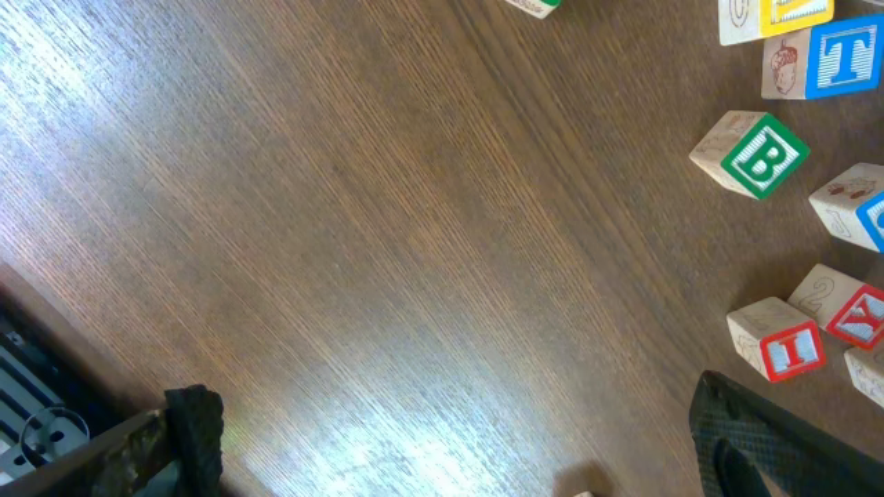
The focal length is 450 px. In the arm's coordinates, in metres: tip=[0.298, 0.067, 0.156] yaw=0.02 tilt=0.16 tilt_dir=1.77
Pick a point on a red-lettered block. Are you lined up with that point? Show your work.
Red-lettered block: at (839, 301)
Going straight down, the gripper lands at: (450, 220)
Offset right in the picture ≈ 0.207 m
Offset up in the picture ≈ -0.033 m
Picture right, in the arm's axes = (cos(yaw), sin(yaw)) = (cos(0.02), sin(0.02)) = (1.000, 0.020)
Picture up, in the arm's axes = (-sin(yaw), cos(yaw)) = (-0.020, 1.000)
Move = offset right × picture right + offset up × picture up = 0.207 × (1.000, 0.020) + (-0.033) × (-0.020, 1.000) = (0.208, -0.029) m
New position = tip + move = (0.298, 0.067) + (0.208, -0.029) = (0.506, 0.038) m
Length of the move = √(0.208² + (-0.029)²) = 0.210 m
Lined up (within 0.02 m)? 0.210 ≥ 0.02, so no
